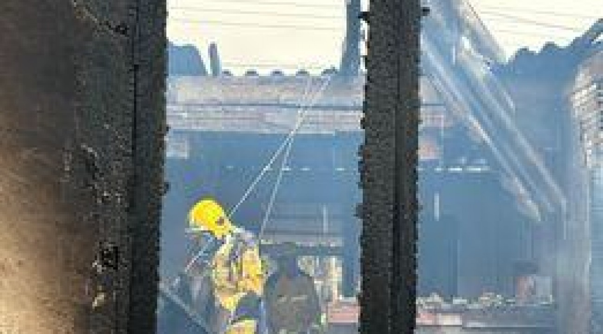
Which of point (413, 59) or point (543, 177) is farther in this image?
point (543, 177)

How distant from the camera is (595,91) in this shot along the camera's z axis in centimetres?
1556

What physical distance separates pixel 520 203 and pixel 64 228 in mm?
17467

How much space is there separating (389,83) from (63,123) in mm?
775

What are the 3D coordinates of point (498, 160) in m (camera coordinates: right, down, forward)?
(4.81, -0.16, 17.58)

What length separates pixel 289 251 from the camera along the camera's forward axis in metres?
17.2

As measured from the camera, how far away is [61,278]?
1664 mm

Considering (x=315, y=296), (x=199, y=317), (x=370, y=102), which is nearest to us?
(x=370, y=102)

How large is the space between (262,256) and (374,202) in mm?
15874

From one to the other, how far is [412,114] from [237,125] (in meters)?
16.7

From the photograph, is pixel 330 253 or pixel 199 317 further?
pixel 330 253

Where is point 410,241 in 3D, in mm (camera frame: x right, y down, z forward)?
(249, 170, 1640)

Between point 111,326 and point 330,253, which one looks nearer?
point 111,326

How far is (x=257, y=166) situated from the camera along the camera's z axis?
18688mm

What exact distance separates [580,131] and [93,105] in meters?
16.7

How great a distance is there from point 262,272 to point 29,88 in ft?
49.7

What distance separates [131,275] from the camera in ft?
5.36

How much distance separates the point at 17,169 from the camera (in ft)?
5.53

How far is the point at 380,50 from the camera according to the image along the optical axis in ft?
5.34

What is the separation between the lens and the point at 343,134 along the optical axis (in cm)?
1830

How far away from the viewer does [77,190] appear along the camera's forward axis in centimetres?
171

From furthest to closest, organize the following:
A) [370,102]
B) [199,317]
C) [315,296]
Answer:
[315,296], [199,317], [370,102]

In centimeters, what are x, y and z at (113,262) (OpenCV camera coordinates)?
(-43, 22, 165)
